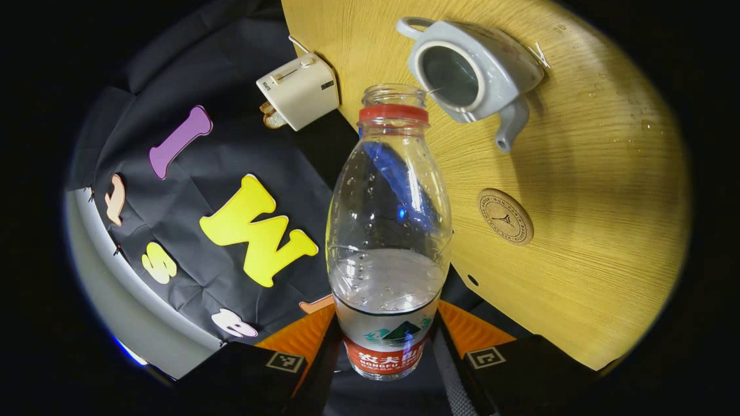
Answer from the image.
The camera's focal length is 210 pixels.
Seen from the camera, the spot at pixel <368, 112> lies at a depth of 8.6 centimetres.
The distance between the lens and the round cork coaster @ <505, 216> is 24.6 centimetres.
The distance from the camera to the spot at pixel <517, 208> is 21.2 centimetres.
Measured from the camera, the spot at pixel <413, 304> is 8.7 centimetres away.
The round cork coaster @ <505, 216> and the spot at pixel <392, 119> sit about 24.6 centimetres from each other.
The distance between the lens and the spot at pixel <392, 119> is 8.3 centimetres.
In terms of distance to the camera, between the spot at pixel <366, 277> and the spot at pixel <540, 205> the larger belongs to the spot at pixel <540, 205>.
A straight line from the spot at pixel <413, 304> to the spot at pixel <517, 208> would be 21.0 centimetres long.
